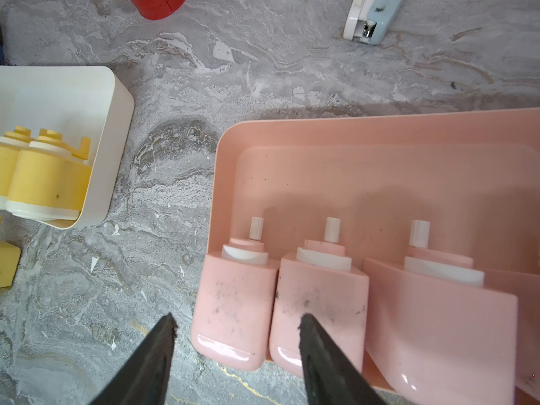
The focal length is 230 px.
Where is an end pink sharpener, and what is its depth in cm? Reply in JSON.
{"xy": [234, 302], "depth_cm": 14.9}
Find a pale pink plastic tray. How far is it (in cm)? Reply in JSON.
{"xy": [473, 172], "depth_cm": 18.7}
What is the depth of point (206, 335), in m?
0.152
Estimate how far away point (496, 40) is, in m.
0.198
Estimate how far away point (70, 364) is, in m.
0.275
